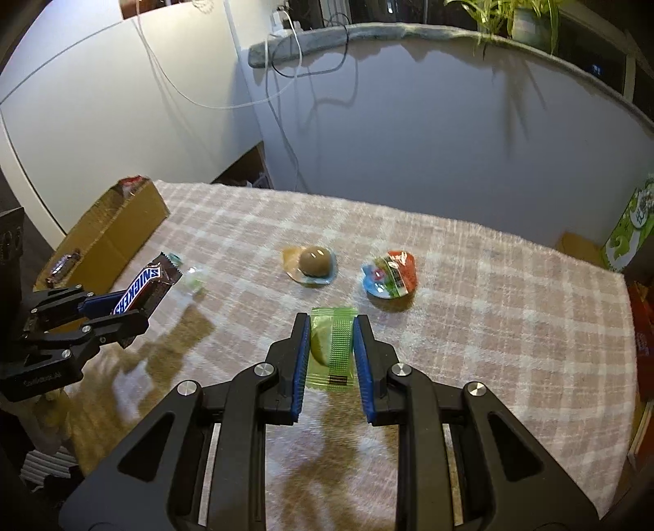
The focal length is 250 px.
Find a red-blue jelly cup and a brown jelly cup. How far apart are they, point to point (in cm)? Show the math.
Red-blue jelly cup: pixel (388, 274), depth ≈ 17.5 cm
Brown jelly cup: pixel (313, 264), depth ≈ 19.9 cm
Gap in the image plane ≈ 5.5 cm
Depth gap = 19.9 − 17.5 = 2.4 cm
Straight-line distance = √(gap in the image plane² + depth gap²) = √(5.5² + 2.4²) = 6.0 cm
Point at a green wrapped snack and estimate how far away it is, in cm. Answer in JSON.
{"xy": [333, 347], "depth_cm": 11.8}
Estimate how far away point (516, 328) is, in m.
0.14
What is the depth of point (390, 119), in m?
0.53
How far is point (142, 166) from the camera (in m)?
0.42
